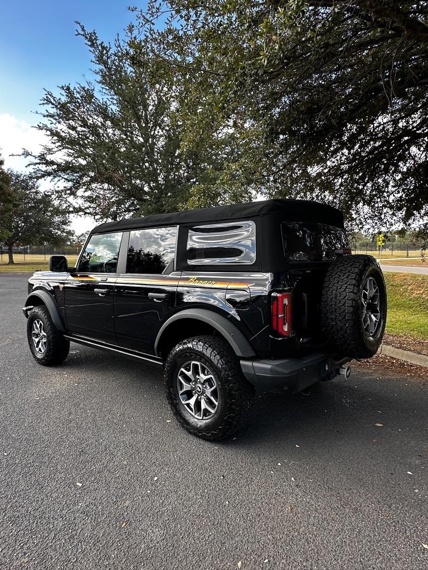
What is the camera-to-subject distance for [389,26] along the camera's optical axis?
4082 millimetres

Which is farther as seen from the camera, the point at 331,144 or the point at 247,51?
the point at 331,144

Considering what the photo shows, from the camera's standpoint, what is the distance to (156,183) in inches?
655

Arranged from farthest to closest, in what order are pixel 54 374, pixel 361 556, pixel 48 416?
1. pixel 54 374
2. pixel 48 416
3. pixel 361 556

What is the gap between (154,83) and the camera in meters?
6.31

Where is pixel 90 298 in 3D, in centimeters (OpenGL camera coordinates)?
(-147, -16, -405)

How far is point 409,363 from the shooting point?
190 inches

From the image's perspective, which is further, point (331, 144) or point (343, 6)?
point (331, 144)

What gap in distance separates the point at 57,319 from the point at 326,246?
3461 mm

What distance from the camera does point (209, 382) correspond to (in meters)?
2.89

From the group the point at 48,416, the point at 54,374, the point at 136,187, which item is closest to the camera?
the point at 48,416

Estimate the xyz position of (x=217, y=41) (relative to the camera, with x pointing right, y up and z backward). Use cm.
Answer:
(5, 347, -484)

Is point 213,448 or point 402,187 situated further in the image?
point 402,187

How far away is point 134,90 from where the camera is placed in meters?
15.6

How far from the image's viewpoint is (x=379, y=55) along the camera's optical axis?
508 cm

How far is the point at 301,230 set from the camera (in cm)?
302

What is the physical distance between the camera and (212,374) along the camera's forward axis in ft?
9.21

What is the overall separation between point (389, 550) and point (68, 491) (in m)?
1.95

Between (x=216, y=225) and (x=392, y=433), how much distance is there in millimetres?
2393

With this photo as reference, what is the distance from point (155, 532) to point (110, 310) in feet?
7.62

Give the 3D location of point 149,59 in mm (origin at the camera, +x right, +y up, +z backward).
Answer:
(-1129, 3955, -5973)

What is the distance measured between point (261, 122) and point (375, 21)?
2.11 meters

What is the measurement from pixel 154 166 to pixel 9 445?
15.5m
